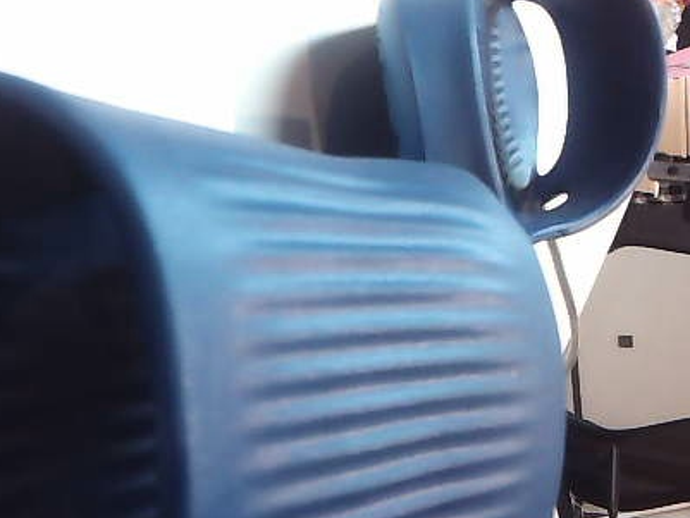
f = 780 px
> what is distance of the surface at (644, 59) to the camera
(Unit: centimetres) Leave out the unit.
30.9
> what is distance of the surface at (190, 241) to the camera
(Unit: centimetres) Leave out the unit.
9.2
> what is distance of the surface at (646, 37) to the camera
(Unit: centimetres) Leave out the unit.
30.5
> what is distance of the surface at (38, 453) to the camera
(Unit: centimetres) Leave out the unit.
9.9
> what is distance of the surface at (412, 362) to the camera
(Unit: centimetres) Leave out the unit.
11.5
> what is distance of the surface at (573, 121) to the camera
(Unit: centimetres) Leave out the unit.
34.1
